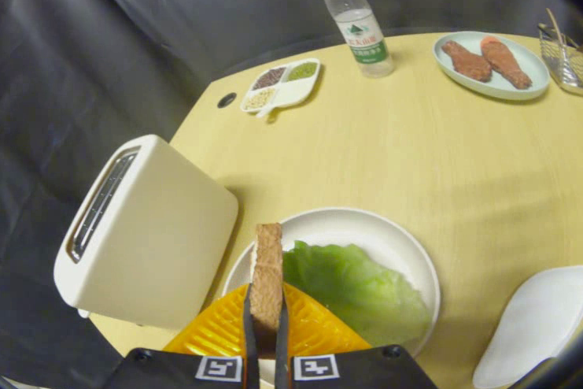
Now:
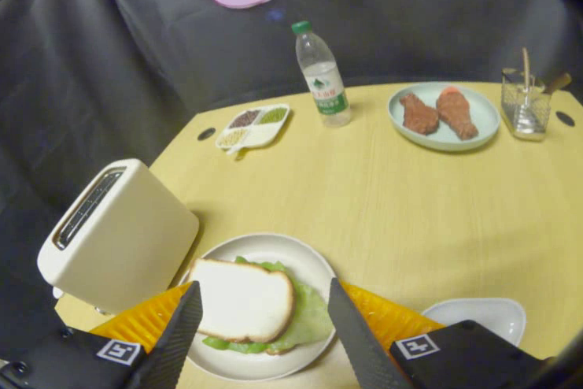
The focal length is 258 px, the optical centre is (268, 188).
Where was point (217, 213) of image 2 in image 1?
[257, 187]
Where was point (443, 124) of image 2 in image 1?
[495, 73]
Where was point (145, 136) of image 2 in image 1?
[158, 111]
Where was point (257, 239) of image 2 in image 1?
[317, 217]
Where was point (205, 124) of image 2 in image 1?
[224, 89]
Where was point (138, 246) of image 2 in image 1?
[169, 239]
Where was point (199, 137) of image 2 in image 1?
[219, 104]
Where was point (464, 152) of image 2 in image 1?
[524, 102]
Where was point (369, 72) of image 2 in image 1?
[394, 26]
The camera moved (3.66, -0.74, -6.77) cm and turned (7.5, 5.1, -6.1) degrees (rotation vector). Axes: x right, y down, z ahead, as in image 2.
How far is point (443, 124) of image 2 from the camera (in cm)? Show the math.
Match in image 1: (495, 73)
Lens distortion: too large to triangulate
Depth by eye ≈ 35.4 cm
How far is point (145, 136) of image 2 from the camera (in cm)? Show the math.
Match in image 1: (158, 111)
Lens distortion: too large to triangulate
Depth by eye ≈ 79.5 cm
